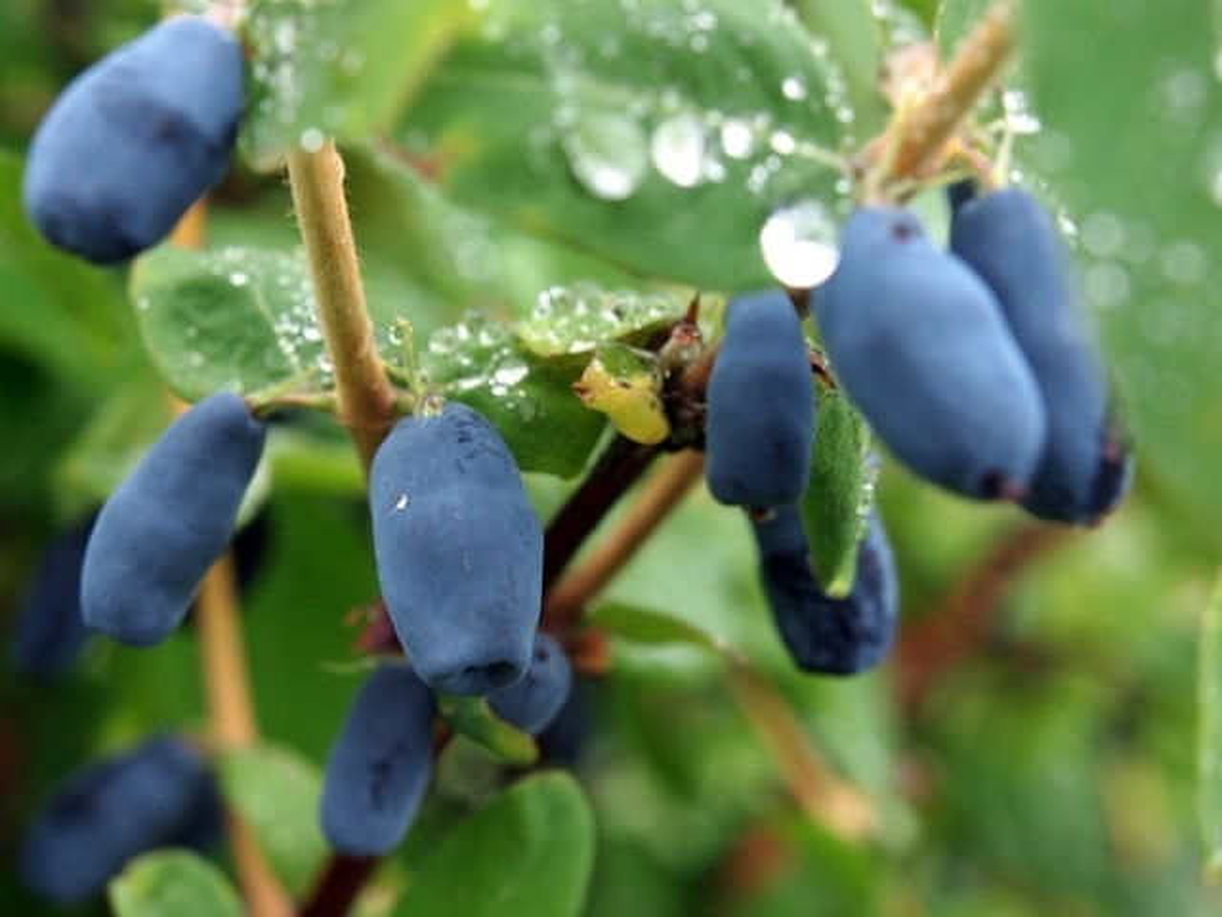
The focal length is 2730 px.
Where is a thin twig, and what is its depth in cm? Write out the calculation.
Pixel: (340, 298)
Endpoints: (310, 153), (367, 470)
Size in pixels = √((367 − 310)² + (470 − 153)²) = 322 px
Actual size ≈ 2.0 cm
Depth = focal length × actual size ÷ size in pixels = 2730 × 2.0 ÷ 322 = 17.0 cm
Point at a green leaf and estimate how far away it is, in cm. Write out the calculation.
Pixel: (835, 491)
Endpoints: (833, 595), (839, 390)
Size in pixels = √((839 − 833)² + (595 − 390)²) = 205 px
Actual size ≈ 1.3 cm
Depth = focal length × actual size ÷ size in pixels = 2730 × 1.3 ÷ 205 = 17.3 cm
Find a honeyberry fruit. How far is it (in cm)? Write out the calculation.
Pixel: (1051, 350)
Endpoints: (1001, 190), (1100, 514)
Size in pixels = √((1100 − 1001)² + (514 − 190)²) = 339 px
Actual size ≈ 1.9 cm
Depth = focal length × actual size ÷ size in pixels = 2730 × 1.9 ÷ 339 = 15.3 cm
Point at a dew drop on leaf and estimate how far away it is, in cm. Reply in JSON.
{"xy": [608, 155], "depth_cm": 17.1}
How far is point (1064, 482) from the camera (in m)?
0.15
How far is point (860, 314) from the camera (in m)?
0.15
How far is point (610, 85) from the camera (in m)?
0.17
